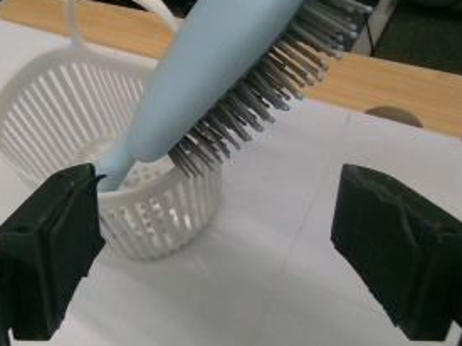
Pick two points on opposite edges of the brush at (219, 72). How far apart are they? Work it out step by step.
Actual size ≈ 4.4 cm
Opposite edges: (173, 37), (269, 110)
Size in pixels = √((269 - 173)² + (110 - 37)²) = 121 px
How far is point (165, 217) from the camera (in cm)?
19.8
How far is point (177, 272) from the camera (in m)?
0.237
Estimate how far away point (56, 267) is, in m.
0.073
